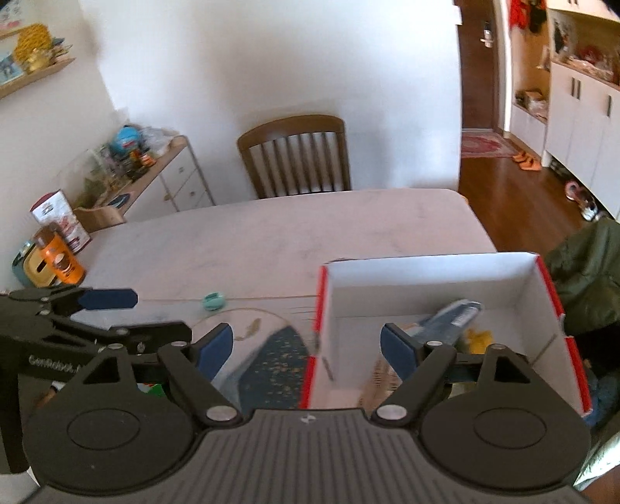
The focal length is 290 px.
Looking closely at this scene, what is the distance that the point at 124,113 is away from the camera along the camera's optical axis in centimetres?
113.0

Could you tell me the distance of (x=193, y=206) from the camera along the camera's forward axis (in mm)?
1302

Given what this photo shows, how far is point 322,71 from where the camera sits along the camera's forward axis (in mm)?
1014

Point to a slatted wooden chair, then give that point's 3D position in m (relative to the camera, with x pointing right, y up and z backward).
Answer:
(295, 155), at (-0.053, 0.453, -1.208)

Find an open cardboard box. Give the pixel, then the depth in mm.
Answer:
(426, 287), 347 mm

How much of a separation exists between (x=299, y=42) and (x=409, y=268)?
1078 mm

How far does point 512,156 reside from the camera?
2.005 meters

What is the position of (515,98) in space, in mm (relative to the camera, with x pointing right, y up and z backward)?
(2003, 1556, -1931)

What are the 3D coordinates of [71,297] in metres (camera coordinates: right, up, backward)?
(-0.190, -0.030, -0.176)

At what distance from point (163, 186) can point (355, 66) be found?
931 mm

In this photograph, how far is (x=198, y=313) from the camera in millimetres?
477

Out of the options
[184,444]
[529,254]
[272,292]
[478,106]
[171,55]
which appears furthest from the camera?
[478,106]

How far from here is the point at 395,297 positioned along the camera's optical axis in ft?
1.204

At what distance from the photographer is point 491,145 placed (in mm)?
2185

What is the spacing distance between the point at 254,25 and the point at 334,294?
114.2cm

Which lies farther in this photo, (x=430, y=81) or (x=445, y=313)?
(x=430, y=81)

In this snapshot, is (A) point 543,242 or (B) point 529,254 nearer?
(B) point 529,254

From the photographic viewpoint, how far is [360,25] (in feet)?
2.794

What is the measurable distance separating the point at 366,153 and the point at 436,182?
1.278ft

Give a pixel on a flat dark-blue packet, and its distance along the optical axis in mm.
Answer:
[450, 322], 301 mm
